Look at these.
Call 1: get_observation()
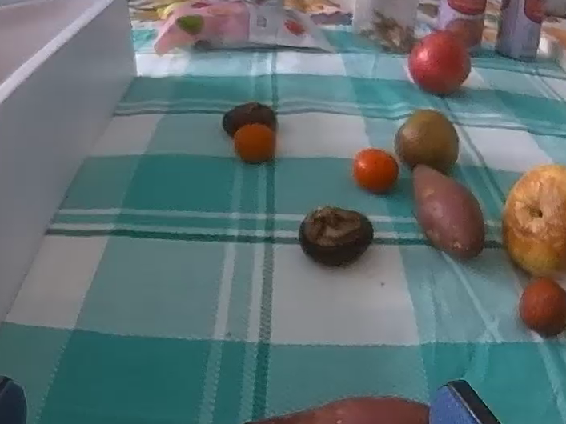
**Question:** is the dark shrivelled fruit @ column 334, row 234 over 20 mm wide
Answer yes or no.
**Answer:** yes

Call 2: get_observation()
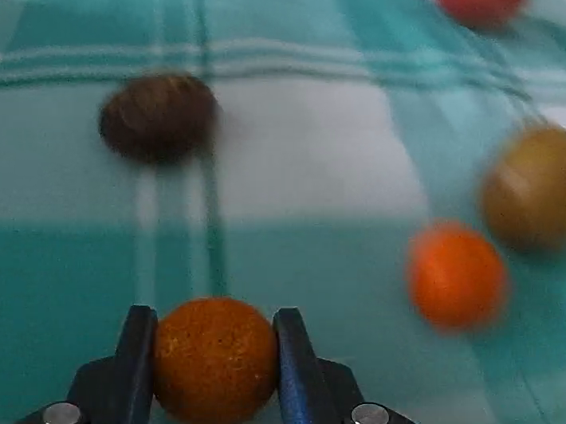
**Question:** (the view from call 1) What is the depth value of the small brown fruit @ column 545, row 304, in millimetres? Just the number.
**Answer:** 213

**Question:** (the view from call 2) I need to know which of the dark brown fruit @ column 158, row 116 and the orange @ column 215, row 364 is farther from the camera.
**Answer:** dark brown fruit

